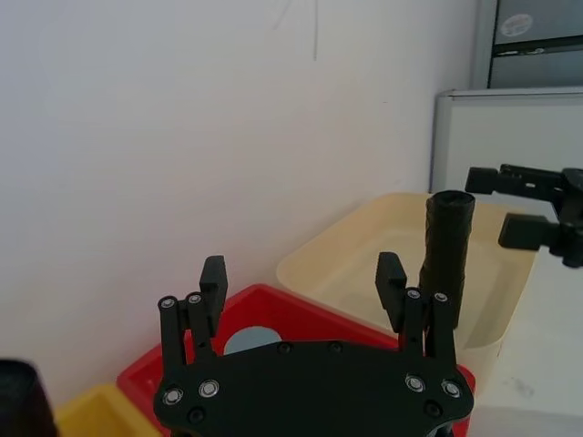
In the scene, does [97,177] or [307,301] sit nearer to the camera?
[97,177]

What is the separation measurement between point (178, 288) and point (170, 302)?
23.7cm

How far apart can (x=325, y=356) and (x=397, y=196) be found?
21.12 inches

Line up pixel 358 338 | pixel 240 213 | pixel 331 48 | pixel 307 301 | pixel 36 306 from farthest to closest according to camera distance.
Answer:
pixel 331 48 > pixel 240 213 > pixel 307 301 > pixel 358 338 > pixel 36 306

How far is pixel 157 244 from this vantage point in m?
0.339

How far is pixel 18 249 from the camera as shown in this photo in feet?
0.824

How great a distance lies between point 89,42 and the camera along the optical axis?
264mm

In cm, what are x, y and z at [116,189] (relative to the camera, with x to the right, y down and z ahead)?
(-14.6, -2.5, 29.9)

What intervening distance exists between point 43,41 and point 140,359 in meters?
0.258

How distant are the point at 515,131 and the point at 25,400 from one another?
2.790 ft

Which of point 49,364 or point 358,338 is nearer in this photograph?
point 49,364

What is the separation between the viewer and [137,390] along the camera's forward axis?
0.944 ft

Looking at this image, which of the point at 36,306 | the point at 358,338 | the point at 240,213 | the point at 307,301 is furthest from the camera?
the point at 240,213

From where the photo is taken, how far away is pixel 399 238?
62.3 cm

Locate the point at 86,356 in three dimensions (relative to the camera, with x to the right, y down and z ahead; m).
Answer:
(-0.175, 0.117, 0.303)

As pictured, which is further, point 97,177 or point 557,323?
point 557,323

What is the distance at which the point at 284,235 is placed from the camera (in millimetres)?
488

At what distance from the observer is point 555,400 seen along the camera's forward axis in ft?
1.075

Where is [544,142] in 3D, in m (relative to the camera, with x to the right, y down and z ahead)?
(0.502, -0.153, 0.702)

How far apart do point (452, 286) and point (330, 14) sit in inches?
14.65

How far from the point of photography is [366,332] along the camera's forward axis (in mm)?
331

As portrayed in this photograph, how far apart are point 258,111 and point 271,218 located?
133 millimetres

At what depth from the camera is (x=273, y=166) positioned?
444 millimetres
